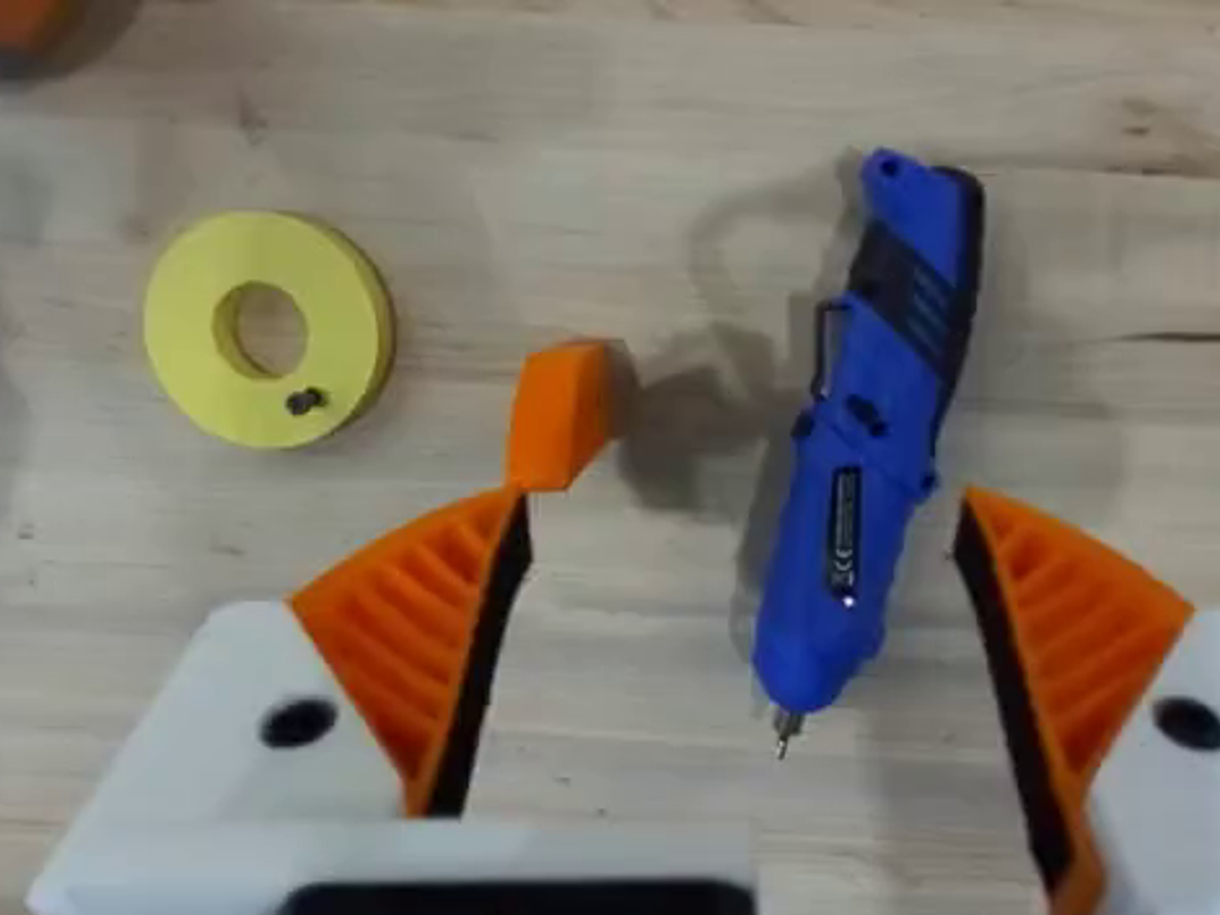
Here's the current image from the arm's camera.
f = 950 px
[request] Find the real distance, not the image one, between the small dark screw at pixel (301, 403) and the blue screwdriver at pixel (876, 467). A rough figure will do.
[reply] 21cm
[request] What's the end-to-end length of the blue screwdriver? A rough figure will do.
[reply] 20cm
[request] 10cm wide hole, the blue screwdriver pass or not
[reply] yes
